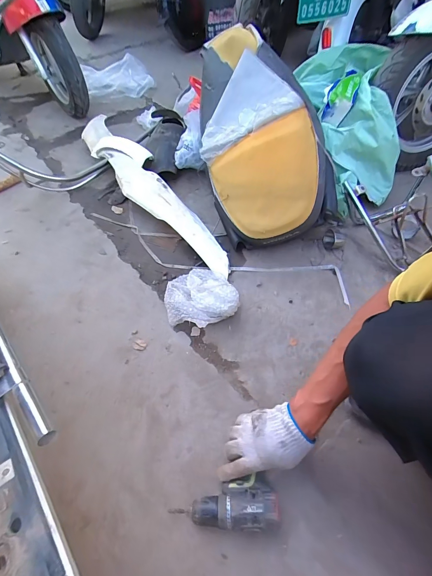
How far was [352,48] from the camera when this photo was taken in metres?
0.964

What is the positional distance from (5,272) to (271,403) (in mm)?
776

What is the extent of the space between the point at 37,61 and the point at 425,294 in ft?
4.716

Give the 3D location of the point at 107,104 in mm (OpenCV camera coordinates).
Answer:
(-482, -815, 1301)

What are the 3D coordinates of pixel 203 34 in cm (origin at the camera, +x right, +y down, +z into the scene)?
(-5.9, -118.4, 137.1)

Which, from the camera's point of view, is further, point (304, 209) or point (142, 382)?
point (304, 209)

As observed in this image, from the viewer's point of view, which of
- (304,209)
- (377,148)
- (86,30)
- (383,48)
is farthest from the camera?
(86,30)

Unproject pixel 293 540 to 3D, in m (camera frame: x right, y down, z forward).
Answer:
(0.124, 0.402, 0.466)

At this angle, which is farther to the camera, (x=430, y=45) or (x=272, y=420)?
(x=430, y=45)

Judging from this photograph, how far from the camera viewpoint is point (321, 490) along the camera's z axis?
50.8 cm

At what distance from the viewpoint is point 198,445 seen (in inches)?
21.97

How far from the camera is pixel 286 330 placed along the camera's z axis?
694 millimetres

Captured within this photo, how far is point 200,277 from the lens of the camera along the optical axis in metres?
0.742

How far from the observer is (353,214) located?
0.895 meters

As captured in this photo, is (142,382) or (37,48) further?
(37,48)

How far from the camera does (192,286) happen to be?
2.367 ft

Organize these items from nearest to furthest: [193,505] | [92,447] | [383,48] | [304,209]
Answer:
1. [193,505]
2. [92,447]
3. [304,209]
4. [383,48]

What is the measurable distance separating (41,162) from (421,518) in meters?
1.465

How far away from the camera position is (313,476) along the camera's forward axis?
1.706 feet

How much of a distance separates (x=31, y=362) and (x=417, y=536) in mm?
794

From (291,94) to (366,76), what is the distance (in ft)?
0.949

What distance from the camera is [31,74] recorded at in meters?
1.487

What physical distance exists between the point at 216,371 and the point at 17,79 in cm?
180.7
